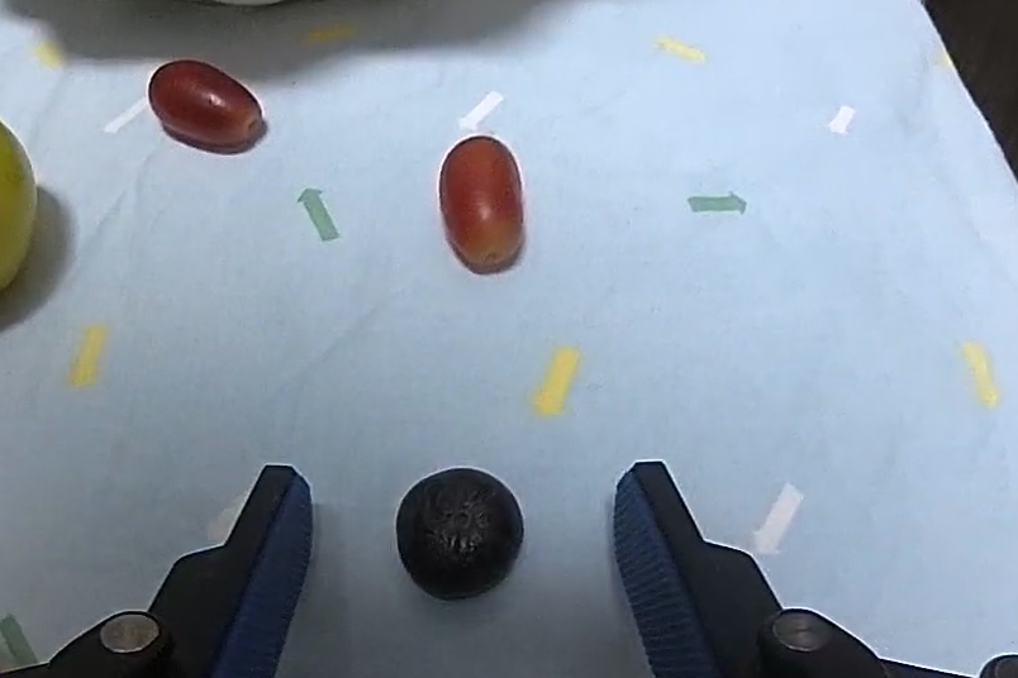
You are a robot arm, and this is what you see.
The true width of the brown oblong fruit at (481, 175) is 1.7 cm.
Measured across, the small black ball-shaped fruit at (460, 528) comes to 2.1 cm.
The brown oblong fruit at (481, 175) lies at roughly 16.2 cm from the camera.
